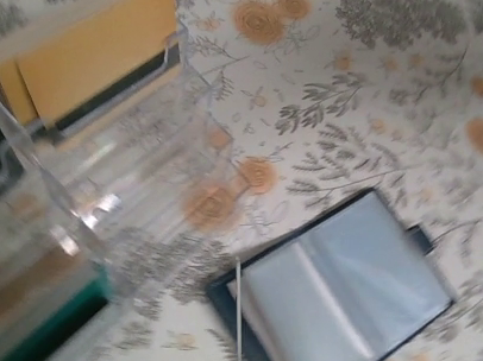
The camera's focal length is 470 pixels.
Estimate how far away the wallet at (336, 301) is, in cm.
30.3
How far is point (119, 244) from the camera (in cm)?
28.9
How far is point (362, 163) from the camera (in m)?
0.358
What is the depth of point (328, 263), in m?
0.311
